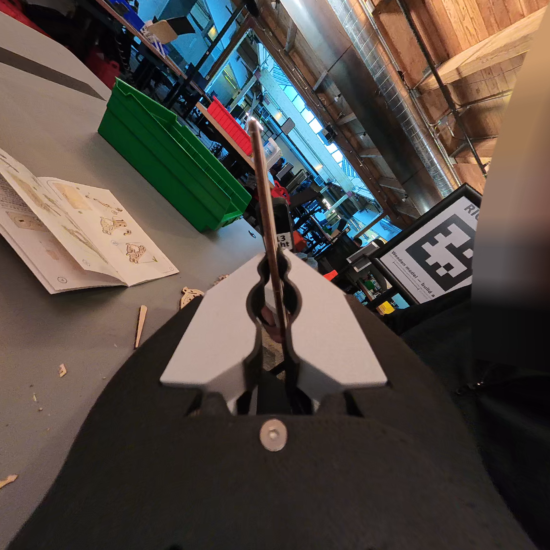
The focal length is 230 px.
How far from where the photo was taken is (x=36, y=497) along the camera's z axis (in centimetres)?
12.5

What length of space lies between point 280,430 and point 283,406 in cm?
31.6

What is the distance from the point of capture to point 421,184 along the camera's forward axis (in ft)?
13.745

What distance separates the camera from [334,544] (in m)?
0.036

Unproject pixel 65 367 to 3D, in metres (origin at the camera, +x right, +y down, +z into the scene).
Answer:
(-0.156, 0.068, 0.171)

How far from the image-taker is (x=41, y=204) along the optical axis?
0.200 m

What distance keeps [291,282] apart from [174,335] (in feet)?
0.167

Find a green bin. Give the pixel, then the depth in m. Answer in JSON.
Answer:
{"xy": [166, 166], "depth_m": 0.445}

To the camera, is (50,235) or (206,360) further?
(50,235)

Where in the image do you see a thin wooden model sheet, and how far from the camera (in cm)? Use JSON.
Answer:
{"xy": [263, 184], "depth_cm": 11.2}

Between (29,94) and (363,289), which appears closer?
(29,94)

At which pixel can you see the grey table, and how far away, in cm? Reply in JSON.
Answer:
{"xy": [59, 125], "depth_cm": 36.4}

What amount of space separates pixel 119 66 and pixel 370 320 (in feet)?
13.106

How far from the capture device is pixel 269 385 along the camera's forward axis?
338 millimetres

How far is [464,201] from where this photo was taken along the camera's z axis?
24.30 inches

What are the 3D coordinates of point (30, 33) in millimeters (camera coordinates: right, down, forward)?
(-542, -536, 512)

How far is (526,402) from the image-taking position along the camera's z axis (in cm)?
20.7

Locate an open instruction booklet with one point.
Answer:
(74, 232)

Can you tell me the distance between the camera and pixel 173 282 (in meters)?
0.323

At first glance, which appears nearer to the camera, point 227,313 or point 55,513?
point 55,513

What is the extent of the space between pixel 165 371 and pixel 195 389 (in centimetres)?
1.1
